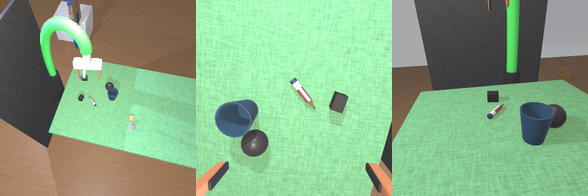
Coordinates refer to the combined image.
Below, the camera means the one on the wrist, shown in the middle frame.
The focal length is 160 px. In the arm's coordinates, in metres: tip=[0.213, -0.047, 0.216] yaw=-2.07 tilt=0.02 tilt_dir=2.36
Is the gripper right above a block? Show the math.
Block: at (338, 102)
Going straight down, the gripper lands at: (305, 97)
Offset right in the picture ≈ 0.078 m
Offset up in the picture ≈ -0.009 m
Picture right, in the arm's axes = (cos(yaw), sin(yaw)) = (cos(-2.07), sin(-2.07)) = (-0.479, -0.878)
Picture up, in the arm's axes = (-sin(yaw), cos(yaw)) = (0.878, -0.479)
Move = offset right · picture right + offset up · picture up = 0.078 · (-0.479, -0.878) + (-0.009) · (0.878, -0.479) = (-0.045, -0.064) m
Goal = tip + move = (0.213, -0.047) + (-0.045, -0.064) = (0.168, -0.111) m
Distance to move = √((-0.045)² + (-0.064)²) = 0.078 m
Lined up (within 0.02 m)? 0.078 ≥ 0.02, so no
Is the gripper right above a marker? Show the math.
Marker: at (302, 92)
Going straight down, the gripper lands at: (305, 97)
Offset right in the picture ≈ -0.008 m
Offset up in the picture ≈ 0.011 m
Picture right, in the arm's axes = (cos(yaw), sin(yaw)) = (cos(-2.07), sin(-2.07)) = (-0.479, -0.878)
Picture up, in the arm's axes = (-sin(yaw), cos(yaw)) = (0.878, -0.479)
Move = offset right · picture right + offset up · picture up = -0.008 · (-0.479, -0.878) + 0.011 · (0.878, -0.479) = (0.013, 0.002) m
Goal = tip + move = (0.213, -0.047) + (0.013, 0.002) = (0.226, -0.045) m
Distance to move = √(0.013² + 0.002²) = 0.013 m
Lined up (within 0.02 m)? 0.013 < 0.02, so yes
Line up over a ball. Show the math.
Ball: at (254, 143)
Going straight down, the gripper lands at: (305, 97)
Offset right in the picture ≈ -0.119 m
Offset up in the picture ≈ -0.101 m
Picture right, in the arm's axes = (cos(yaw), sin(yaw)) = (cos(-2.07), sin(-2.07)) = (-0.479, -0.878)
Picture up, in the arm's axes = (-sin(yaw), cos(yaw)) = (0.878, -0.479)
Move = offset right · picture right + offset up · picture up = -0.119 · (-0.479, -0.878) + (-0.101) · (0.878, -0.479) = (-0.032, 0.153) m
Goal = tip + move = (0.213, -0.047) + (-0.032, 0.153) = (0.181, 0.106) m
Distance to move = √((-0.032)² + 0.153²) = 0.156 m
Already lined up (within 0.02 m)? 0.156 ≥ 0.02, so no
